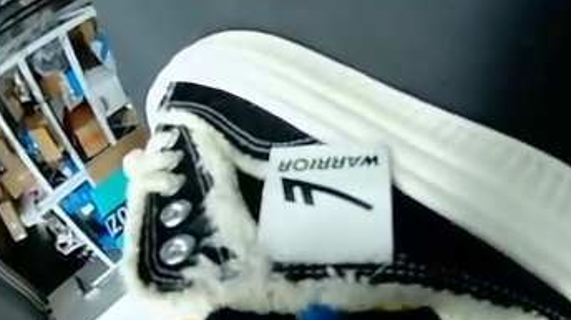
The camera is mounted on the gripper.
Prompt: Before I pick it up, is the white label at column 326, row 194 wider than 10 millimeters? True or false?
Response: true

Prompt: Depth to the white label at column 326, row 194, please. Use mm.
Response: 96

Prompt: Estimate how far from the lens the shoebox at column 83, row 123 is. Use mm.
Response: 2369

